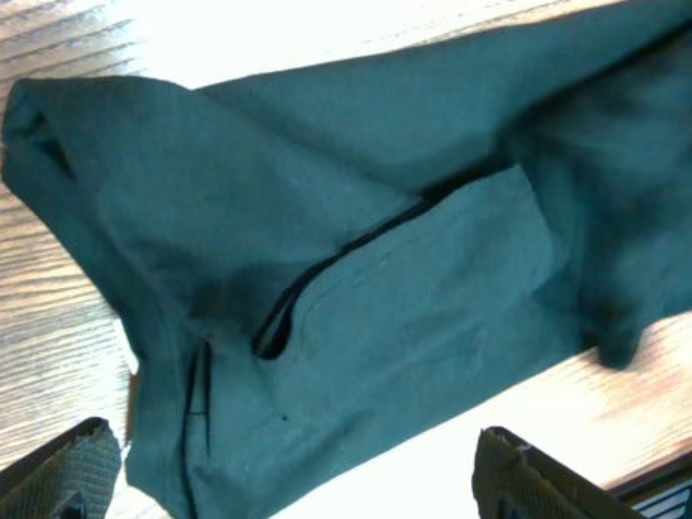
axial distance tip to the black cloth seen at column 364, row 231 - 14.5 centimeters.
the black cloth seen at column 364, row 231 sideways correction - Right: 3.2 centimeters.
